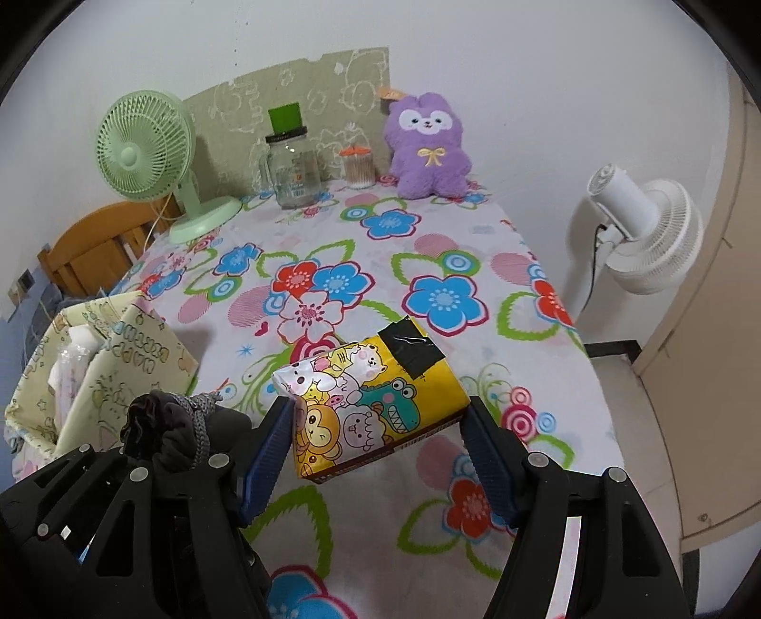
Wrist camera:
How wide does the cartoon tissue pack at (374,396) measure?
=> 2.7 inches
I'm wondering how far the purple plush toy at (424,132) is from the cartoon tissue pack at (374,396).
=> 17.8 inches
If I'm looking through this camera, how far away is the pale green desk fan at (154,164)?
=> 12.3 inches
